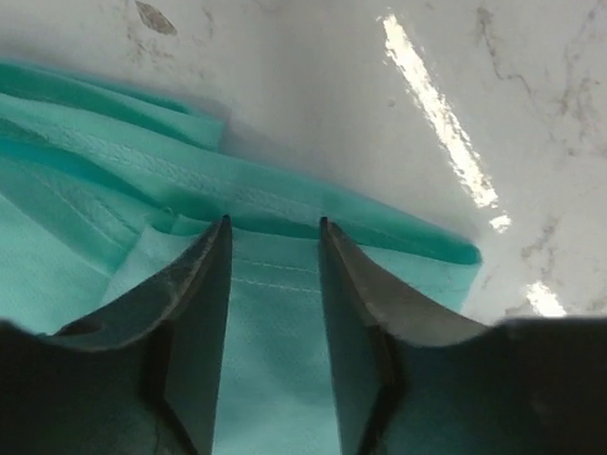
from the fingertips, is the teal cloth at pixel (69, 183) under 10 centimetres away -> yes
